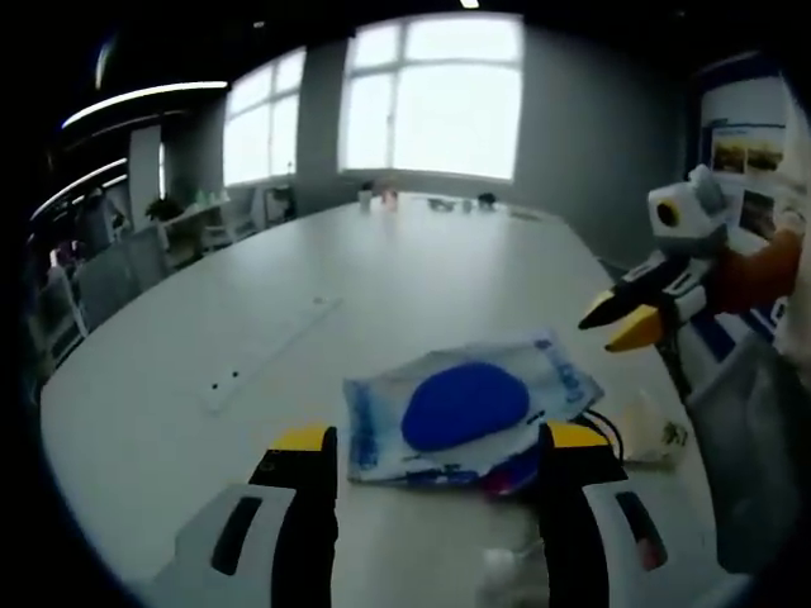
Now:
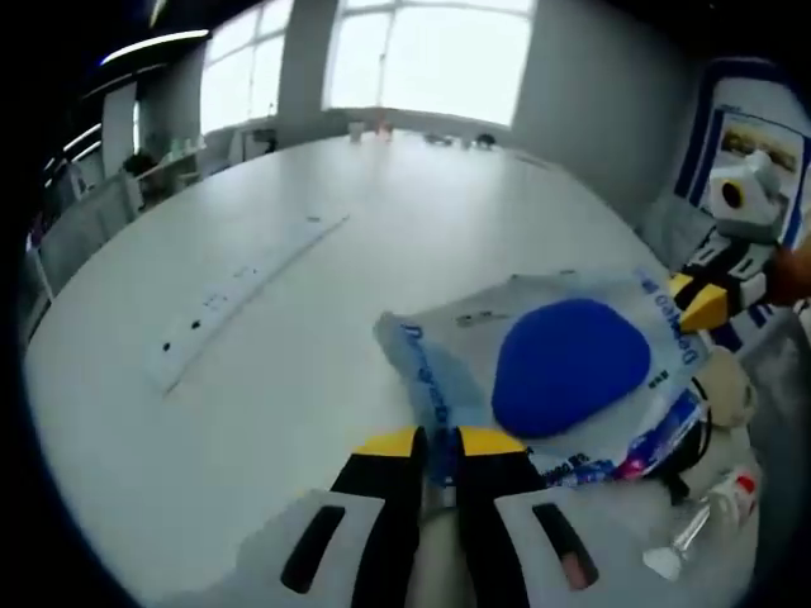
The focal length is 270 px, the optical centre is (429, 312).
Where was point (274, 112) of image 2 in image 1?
[293, 170]
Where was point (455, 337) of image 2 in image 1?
[389, 390]
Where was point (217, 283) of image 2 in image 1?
[247, 347]
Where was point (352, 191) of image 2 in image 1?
[350, 273]
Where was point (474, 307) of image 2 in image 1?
[401, 374]
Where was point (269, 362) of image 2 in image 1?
[280, 402]
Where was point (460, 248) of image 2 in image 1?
[422, 325]
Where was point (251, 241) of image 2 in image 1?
[271, 316]
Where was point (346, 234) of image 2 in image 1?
[339, 315]
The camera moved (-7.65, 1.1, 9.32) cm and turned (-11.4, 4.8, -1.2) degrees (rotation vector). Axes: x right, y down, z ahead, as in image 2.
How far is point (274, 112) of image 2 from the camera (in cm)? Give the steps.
Match in image 1: (293, 170)
Lens distortion: too large to triangulate
Depth ≈ 191.7 cm
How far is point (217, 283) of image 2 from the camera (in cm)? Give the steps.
Match in image 1: (247, 347)
Lens distortion: too large to triangulate
Depth ≈ 19.7 cm
